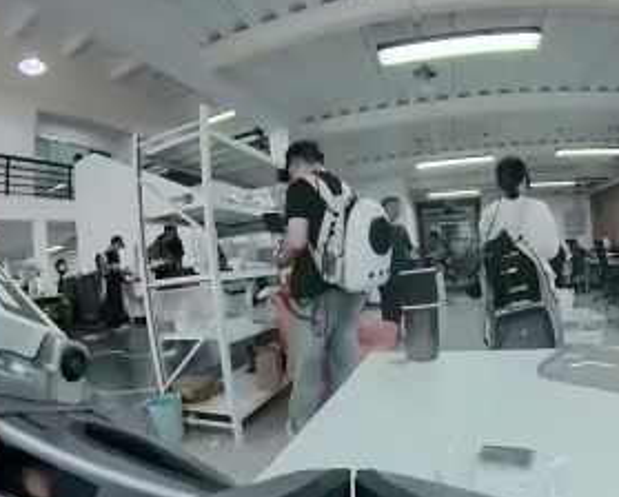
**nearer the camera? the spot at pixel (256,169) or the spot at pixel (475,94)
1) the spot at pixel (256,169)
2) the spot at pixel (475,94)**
1)

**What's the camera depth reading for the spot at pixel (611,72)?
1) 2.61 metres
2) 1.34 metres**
1)

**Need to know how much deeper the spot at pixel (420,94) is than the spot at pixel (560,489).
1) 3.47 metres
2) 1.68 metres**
1)

